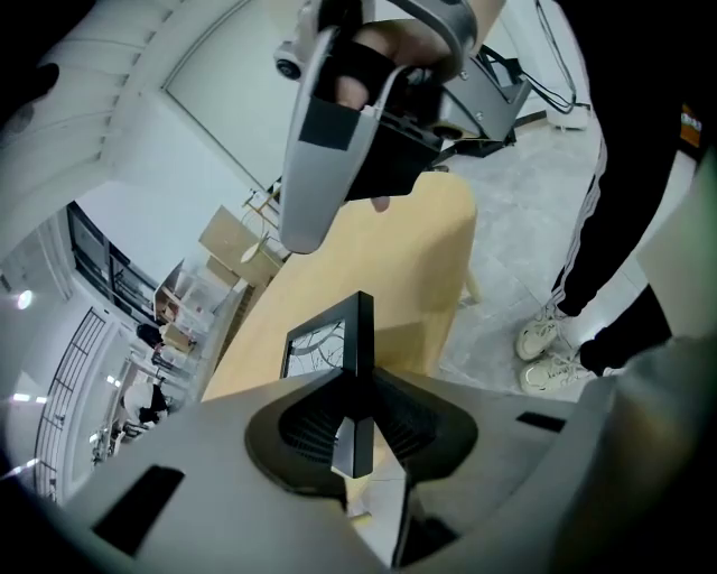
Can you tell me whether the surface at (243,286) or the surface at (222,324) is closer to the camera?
the surface at (222,324)
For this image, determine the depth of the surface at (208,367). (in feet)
4.0 ft
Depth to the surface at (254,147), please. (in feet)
4.0 ft
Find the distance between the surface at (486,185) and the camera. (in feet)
2.5 ft
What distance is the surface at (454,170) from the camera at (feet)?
3.3 ft
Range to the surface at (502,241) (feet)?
1.8 ft
